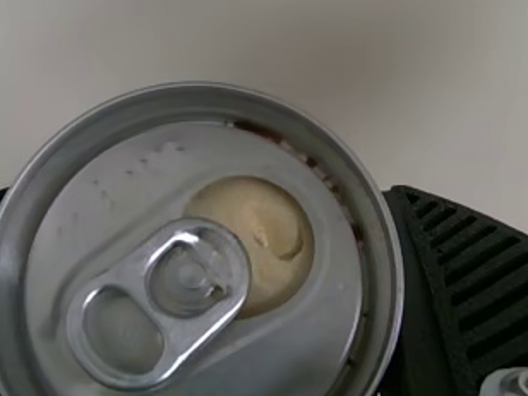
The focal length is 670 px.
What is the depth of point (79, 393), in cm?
9.0
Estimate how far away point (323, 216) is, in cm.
9.8
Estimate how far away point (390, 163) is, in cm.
28.4
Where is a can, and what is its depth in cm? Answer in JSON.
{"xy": [191, 268], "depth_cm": 9.2}
